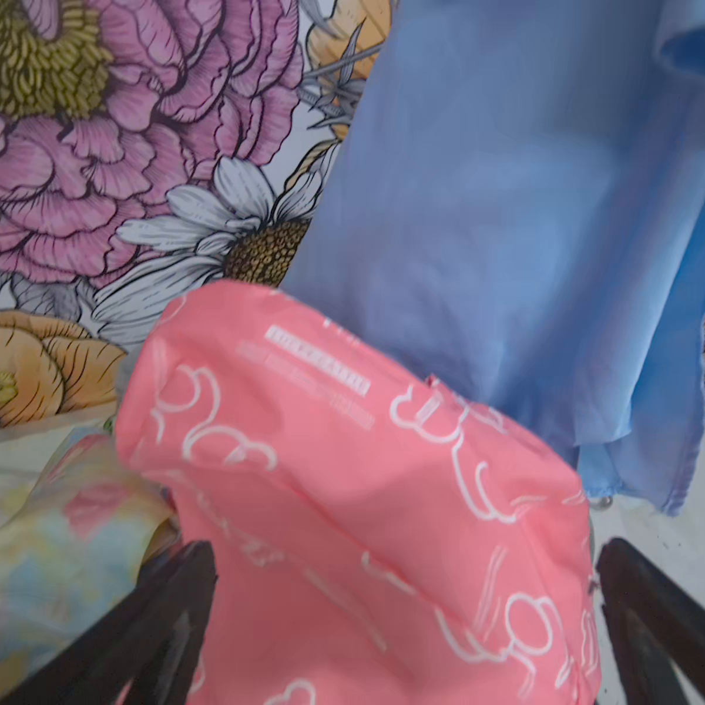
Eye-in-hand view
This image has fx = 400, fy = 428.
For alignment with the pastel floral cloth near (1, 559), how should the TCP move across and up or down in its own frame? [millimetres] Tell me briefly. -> Move the gripper 194 millimetres left and 85 millimetres down.
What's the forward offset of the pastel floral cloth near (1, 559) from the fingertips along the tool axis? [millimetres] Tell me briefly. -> I'd say 66 millimetres.
